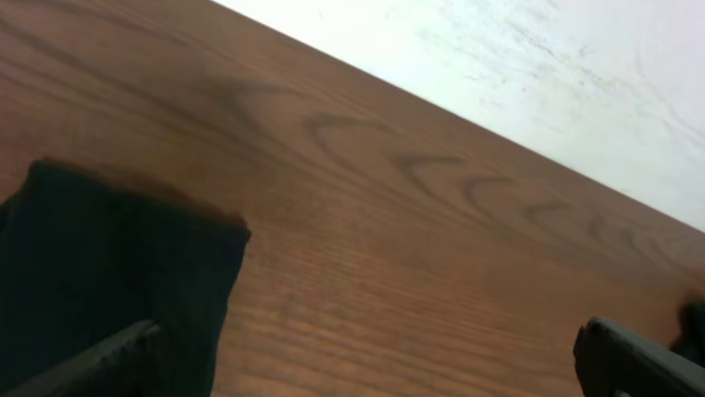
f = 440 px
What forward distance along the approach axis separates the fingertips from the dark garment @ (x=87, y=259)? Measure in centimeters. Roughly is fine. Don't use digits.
Fifteen centimetres.
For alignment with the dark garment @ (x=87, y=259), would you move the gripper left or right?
Left.
